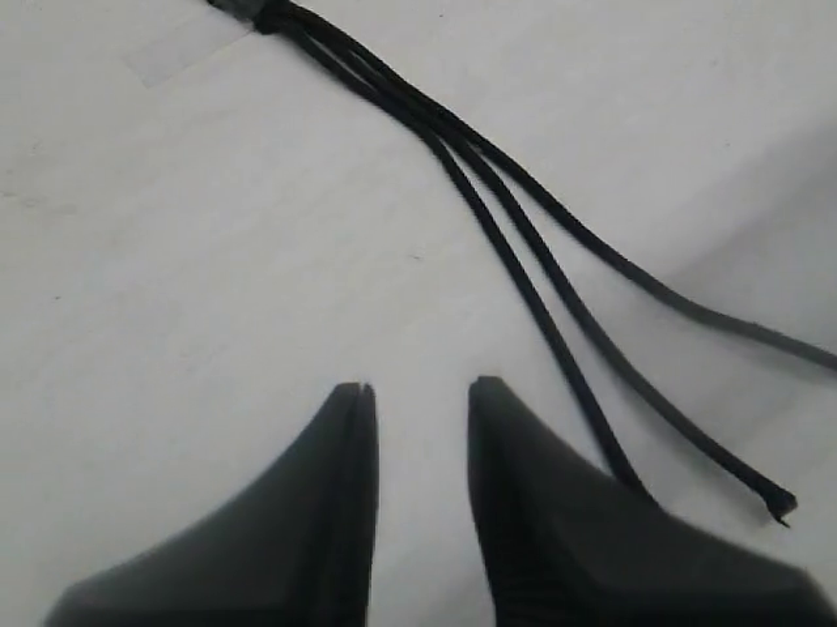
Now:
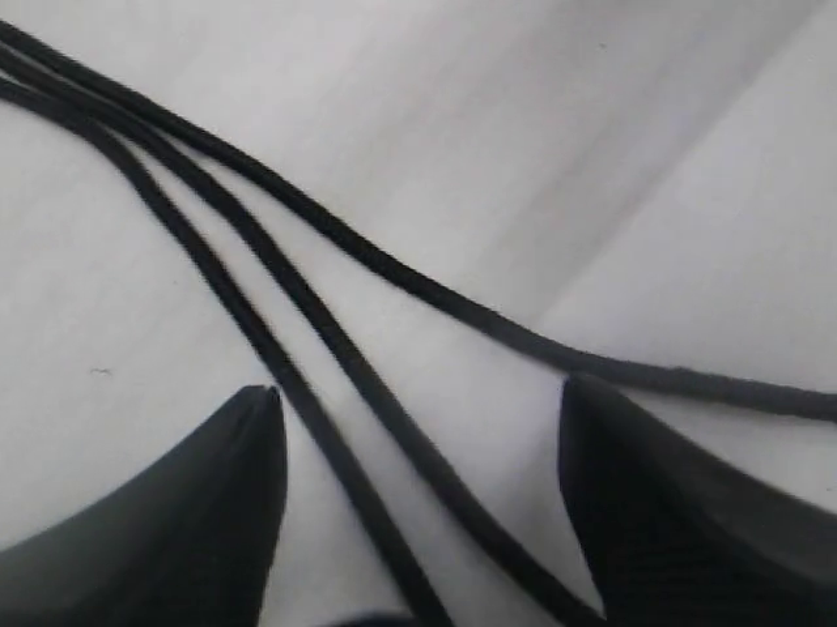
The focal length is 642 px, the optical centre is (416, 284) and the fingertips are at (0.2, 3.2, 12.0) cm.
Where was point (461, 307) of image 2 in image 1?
[634, 272]
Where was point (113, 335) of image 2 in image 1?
[422, 239]
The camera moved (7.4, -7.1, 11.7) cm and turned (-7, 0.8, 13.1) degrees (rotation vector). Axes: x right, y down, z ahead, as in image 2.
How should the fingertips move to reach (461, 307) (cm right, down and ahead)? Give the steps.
Same point in image 1: (634, 272)
Lens distortion: small
With the camera's turn undone = (634, 272) rotated by (7, -0.8, -13.1) degrees = (610, 145)
Shift in y = 145 - 307 = -162 px
Pixels from centre = 145 - 284 = -139 px
Depth = (focal length × move down - pixels from centre × move ahead) / shift = (642 × (-7.1) - (-139) × 11.7) / (-162) = (-4558.2 - (-1626.3)) / (-162) = -2931.9 / (-162) = 18.1 cm
Right of the camera = (x - centre x) × depth / focal length = (461 - 416) × 18.1 / 642 = 1.3 cm
Down from the camera = (y - centre y) × depth / focal length = (307 - 284) × 18.1 / 642 = 0.6 cm
From the fingertips = (right, down, depth) - fingertips = (1.3, 0.6, 18.1) - (0.2, 3.2, 12.0) = (1.1, -2.6, 6.1) cm
Between the fingers? no
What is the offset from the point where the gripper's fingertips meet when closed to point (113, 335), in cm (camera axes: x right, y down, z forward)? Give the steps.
Same point in image 1: (422, 239)
Lens distortion: small
With the camera's turn undone = (422, 239) rotated by (7, -0.8, -13.1) degrees = (394, 161)
Shift in x = 394 - 113 = 281 px
Pixels from centre = 394 - 416 = -22 px
Depth = (focal length × move right - pixels from centre × move ahead) / shift = (642 × 7.4 - (-22) × 11.7) / 281 = (4750.8 - (-257.4)) / 281 = 5008.2 / 281 = 17.8 cm
Right of the camera = (x - centre x) × depth / focal length = (113 - 416) × 17.8 / 642 = -8.4 cm
Down from the camera = (y - centre y) × depth / focal length = (335 - 284) × 17.8 / 642 = 1.4 cm
From the fingertips = (right, down, depth) - fingertips = (-8.4, 1.4, 17.8) - (0.2, 3.2, 12.0) = (-8.6, -1.8, 5.8) cm
Between the fingers? no
